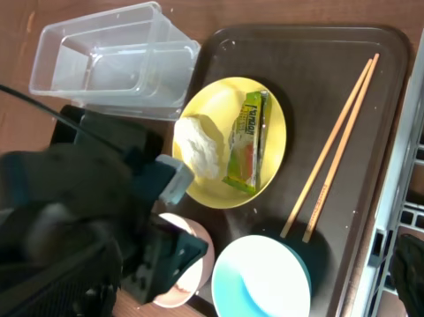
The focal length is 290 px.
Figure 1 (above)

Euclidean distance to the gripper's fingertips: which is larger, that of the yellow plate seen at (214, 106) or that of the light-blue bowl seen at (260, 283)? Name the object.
yellow plate
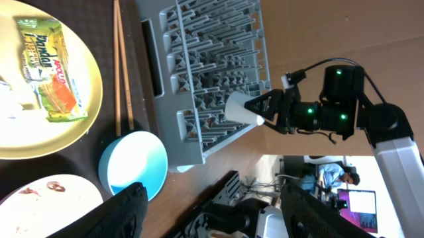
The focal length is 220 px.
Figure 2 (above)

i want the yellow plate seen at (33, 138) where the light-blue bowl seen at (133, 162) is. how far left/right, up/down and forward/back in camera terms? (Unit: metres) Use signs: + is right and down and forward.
(0.083, 0.056, 0.120)
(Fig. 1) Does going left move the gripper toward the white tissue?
yes
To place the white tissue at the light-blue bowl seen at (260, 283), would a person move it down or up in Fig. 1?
down
